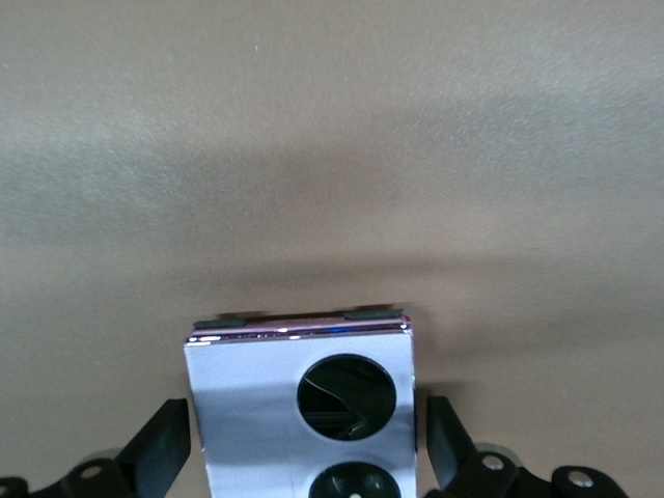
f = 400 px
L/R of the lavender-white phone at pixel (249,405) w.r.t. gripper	Left.
